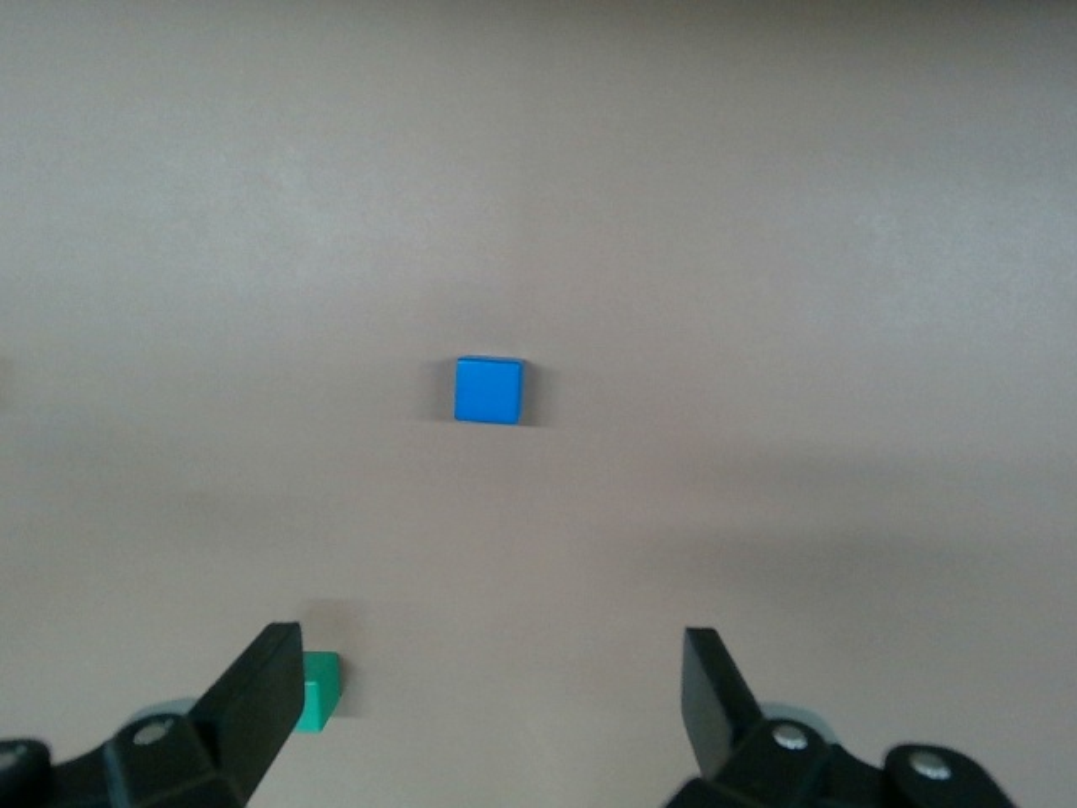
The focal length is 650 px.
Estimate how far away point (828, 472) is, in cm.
56.8
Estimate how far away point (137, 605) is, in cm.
60.5
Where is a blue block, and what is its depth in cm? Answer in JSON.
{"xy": [488, 379], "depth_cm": 51.7}
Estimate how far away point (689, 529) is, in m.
0.579
